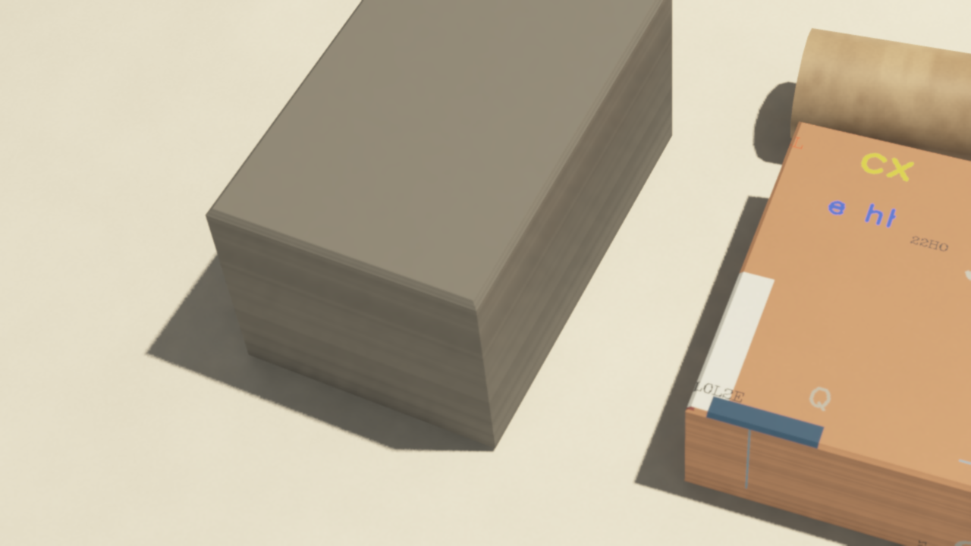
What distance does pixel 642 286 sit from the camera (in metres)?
0.401

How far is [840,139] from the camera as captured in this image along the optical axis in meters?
0.386

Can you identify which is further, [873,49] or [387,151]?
[873,49]

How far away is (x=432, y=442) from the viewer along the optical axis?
14.99 inches

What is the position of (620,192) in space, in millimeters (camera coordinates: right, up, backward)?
(29, 17, -400)

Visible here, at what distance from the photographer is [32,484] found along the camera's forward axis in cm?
38.2

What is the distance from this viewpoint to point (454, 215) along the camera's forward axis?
0.353m

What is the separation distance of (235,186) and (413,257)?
1.57 inches

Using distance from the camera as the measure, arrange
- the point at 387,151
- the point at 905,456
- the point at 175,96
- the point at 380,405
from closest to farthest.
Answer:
the point at 905,456, the point at 387,151, the point at 380,405, the point at 175,96

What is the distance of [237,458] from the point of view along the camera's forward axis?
382mm

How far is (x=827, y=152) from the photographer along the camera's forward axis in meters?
0.385

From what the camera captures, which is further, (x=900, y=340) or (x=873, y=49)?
(x=873, y=49)

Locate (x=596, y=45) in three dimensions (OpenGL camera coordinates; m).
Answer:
(0.022, 0.046, -0.377)

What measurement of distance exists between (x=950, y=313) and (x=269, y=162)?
5.28 inches

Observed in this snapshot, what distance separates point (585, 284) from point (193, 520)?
95mm

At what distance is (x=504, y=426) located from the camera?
378 mm

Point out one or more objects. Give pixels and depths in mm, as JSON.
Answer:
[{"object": "block", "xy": [445, 197], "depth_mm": 356}]
